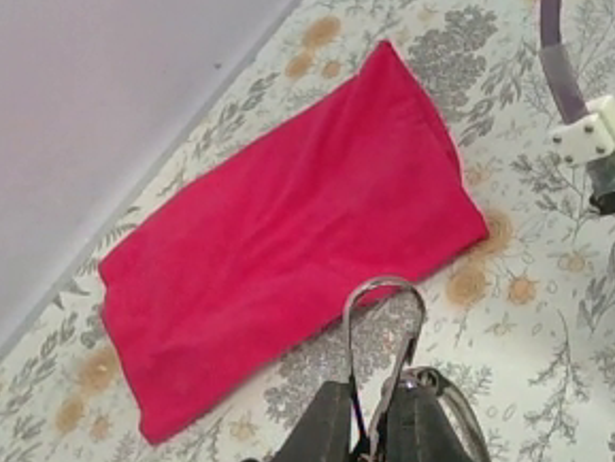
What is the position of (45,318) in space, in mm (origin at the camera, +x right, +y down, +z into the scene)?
(-227, 78, 744)

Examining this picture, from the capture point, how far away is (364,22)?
2.483 feet

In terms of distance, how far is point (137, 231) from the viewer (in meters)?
0.69

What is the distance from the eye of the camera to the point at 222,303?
61.3 centimetres

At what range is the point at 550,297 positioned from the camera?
509 mm

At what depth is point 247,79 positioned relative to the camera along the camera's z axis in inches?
31.27

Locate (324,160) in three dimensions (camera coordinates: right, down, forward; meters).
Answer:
(0.014, -0.054, 0.655)

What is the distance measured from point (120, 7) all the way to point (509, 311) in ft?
1.44

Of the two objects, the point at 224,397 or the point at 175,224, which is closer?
the point at 224,397

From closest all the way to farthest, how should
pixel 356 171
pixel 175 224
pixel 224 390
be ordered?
1. pixel 224 390
2. pixel 356 171
3. pixel 175 224

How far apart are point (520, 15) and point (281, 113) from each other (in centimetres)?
21.8

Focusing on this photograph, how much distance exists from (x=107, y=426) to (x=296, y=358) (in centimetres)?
16.5

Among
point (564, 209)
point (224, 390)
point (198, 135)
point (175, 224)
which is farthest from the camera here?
point (198, 135)

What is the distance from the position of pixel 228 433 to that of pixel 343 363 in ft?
0.32

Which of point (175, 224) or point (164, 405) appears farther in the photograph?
point (175, 224)

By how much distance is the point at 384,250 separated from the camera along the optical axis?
1.893 feet

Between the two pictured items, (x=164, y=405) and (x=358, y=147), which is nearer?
(x=164, y=405)

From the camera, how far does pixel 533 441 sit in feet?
1.51

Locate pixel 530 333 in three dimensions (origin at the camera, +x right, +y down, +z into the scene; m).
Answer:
(0.139, 0.063, 0.501)

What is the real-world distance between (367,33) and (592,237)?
316 millimetres

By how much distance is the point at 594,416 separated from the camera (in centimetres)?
45.2

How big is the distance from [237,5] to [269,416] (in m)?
0.43

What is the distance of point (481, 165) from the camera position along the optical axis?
596mm
